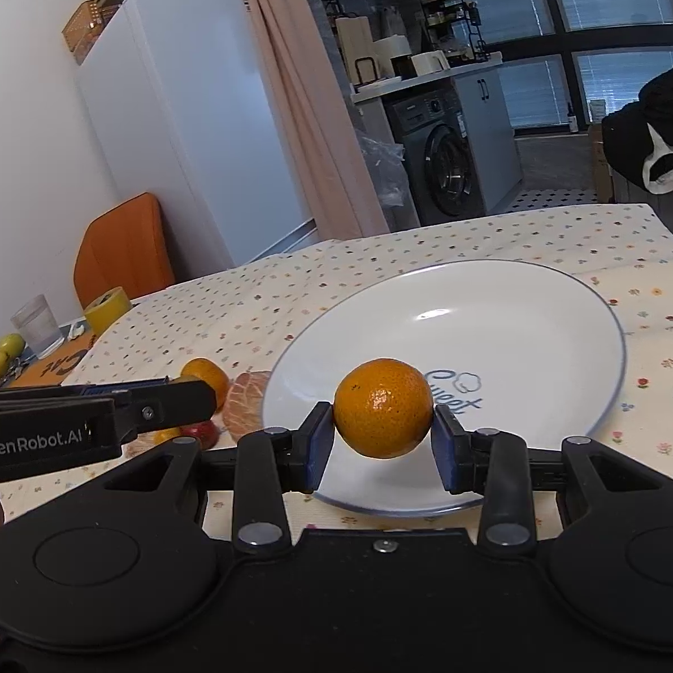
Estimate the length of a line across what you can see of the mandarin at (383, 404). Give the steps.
Actual span ≈ 3.4 cm
Opposite edges: (383, 358), (383, 459)
Span in the image = 459 − 358 = 101 px
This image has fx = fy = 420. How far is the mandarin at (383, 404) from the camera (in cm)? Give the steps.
Depth = focal length × actual span ÷ span in the image = 420 × 3.4 ÷ 101 = 14.1 cm
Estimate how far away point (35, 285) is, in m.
1.015
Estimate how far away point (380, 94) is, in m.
1.454
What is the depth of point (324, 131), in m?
1.200
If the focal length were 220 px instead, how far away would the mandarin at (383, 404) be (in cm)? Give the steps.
Depth = focal length × actual span ÷ span in the image = 220 × 3.4 ÷ 101 = 7.4 cm
